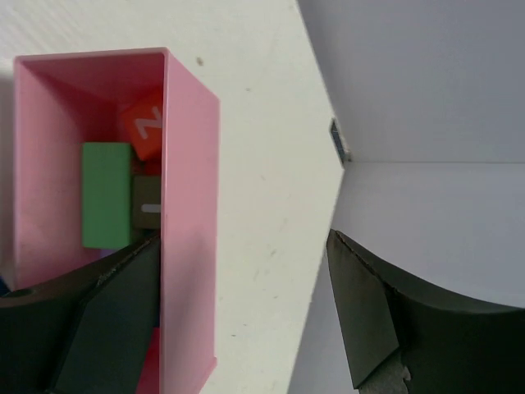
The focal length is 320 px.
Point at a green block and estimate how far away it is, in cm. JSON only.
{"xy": [107, 160], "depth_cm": 16.5}
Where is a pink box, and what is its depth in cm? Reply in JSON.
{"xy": [71, 96], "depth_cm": 16.3}
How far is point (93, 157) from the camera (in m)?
0.166
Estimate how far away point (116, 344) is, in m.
0.095
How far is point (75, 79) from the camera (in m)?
0.153
